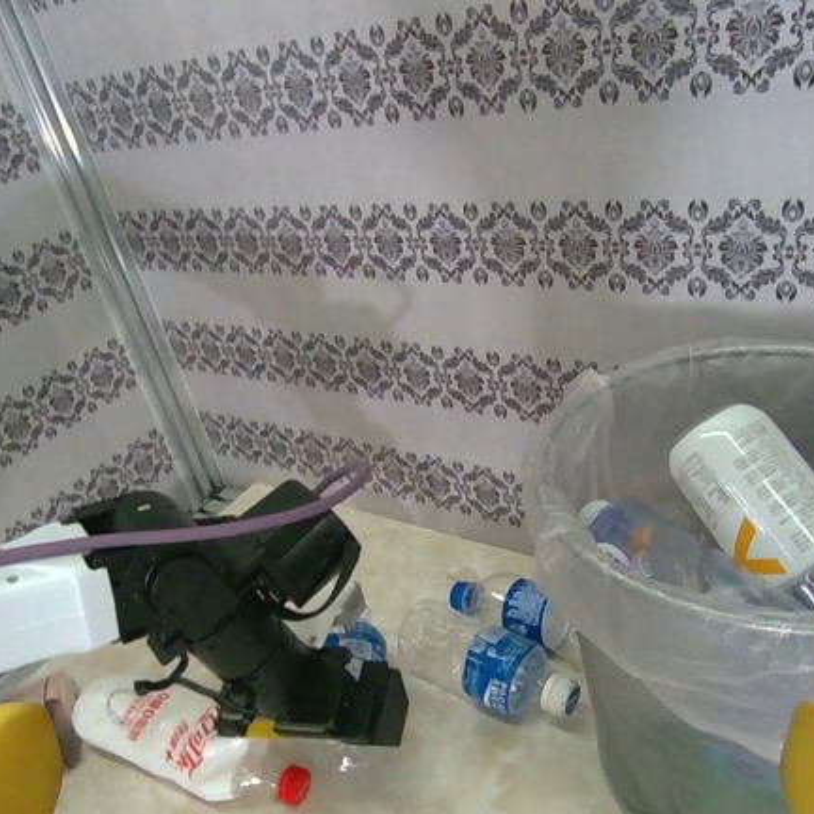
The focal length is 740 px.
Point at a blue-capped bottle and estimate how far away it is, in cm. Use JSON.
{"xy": [494, 667], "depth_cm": 60.2}
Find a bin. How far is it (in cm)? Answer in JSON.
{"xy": [700, 683], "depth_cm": 34.3}
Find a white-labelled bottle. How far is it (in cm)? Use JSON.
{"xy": [745, 479], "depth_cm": 41.6}
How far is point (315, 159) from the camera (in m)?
0.65
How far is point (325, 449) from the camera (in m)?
0.89
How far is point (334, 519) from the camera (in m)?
0.49
